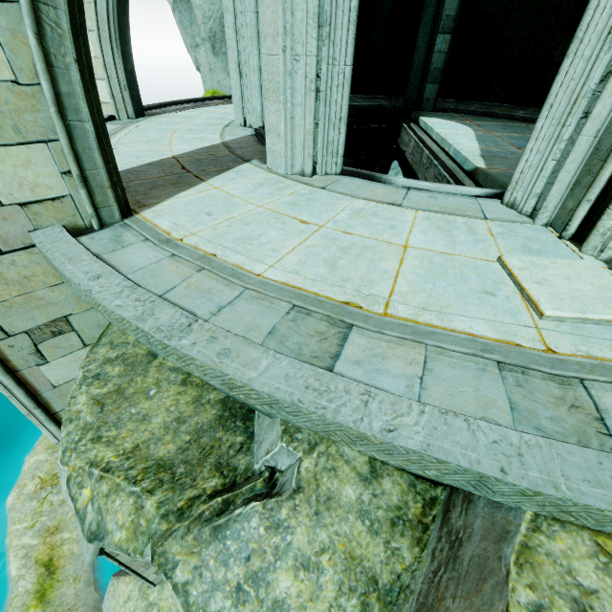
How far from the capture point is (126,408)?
7.88ft

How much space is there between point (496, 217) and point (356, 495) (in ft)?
10.7

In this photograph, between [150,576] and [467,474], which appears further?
[150,576]

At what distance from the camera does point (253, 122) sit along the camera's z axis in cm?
687

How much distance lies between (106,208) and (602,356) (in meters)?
4.11

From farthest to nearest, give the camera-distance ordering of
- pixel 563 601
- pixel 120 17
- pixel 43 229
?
pixel 120 17 > pixel 43 229 > pixel 563 601

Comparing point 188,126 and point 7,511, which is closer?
point 188,126

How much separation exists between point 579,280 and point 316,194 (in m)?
2.76

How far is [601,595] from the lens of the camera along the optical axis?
3.70ft

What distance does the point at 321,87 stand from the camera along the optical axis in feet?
12.5

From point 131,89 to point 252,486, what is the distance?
892cm

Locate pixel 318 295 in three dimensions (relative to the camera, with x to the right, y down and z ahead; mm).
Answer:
(96, -74, 2266)

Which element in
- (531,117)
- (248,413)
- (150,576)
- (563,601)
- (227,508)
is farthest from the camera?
(531,117)

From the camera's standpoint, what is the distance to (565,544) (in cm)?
125

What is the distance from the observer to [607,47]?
2582 millimetres

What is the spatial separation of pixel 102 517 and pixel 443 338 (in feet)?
7.98

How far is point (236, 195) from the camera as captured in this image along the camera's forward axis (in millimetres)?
3760

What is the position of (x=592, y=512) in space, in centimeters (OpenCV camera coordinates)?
(111, 80, 119)

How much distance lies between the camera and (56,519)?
527 inches

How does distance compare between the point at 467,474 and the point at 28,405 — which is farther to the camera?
the point at 28,405

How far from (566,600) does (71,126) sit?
162 inches

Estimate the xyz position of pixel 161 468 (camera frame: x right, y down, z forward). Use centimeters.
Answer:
(-99, 111, 209)

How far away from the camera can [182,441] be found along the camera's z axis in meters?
2.27
